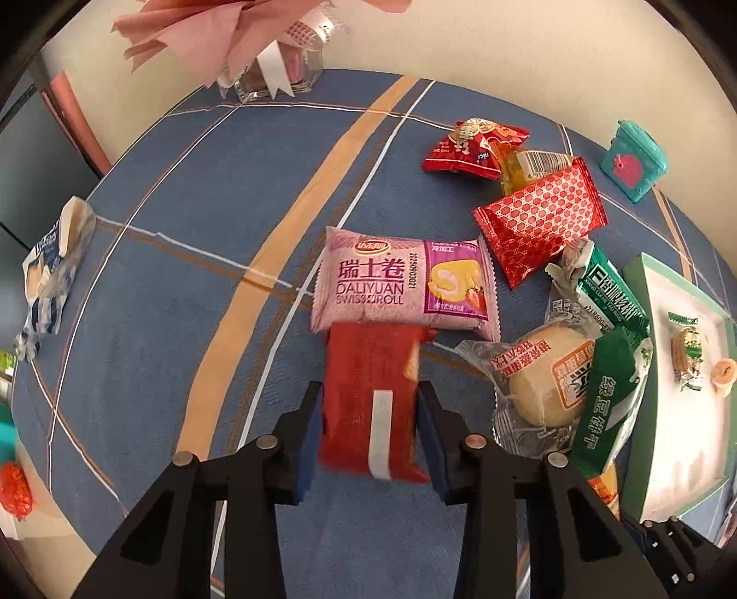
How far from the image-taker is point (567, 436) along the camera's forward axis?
10.6 cm

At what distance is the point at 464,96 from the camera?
0.273 m

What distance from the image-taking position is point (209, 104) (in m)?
0.293

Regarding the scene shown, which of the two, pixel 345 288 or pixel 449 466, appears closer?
pixel 449 466

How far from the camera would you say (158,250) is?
0.624 feet

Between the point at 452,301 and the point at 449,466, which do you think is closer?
the point at 449,466

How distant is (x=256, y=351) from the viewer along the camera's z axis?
16.0cm

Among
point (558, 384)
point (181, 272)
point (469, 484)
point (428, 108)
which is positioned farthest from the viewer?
point (428, 108)

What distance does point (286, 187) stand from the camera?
0.207 m

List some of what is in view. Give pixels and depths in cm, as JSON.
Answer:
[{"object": "red wafer pack", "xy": [371, 401], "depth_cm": 11.5}]

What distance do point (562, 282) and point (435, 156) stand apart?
0.140 metres

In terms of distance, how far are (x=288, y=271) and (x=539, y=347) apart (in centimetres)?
15.4

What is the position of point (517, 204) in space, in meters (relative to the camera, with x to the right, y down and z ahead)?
(0.099, -0.074, 0.158)

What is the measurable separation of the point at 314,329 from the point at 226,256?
9.8 centimetres

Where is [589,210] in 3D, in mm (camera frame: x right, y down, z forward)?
(171, -82, 156)

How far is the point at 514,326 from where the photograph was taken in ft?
0.537

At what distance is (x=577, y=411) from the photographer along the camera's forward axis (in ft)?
0.338

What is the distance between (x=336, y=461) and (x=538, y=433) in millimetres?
98
